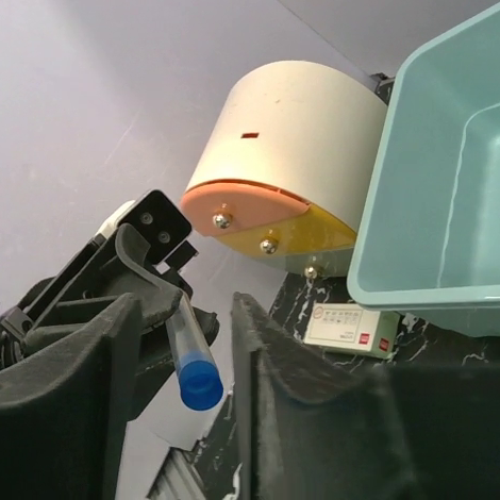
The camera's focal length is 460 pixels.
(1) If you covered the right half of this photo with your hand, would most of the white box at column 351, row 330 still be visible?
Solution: no
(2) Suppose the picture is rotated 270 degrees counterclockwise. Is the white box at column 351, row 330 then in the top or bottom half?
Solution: bottom
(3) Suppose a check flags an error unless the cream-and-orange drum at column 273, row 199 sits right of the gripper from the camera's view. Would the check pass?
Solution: yes
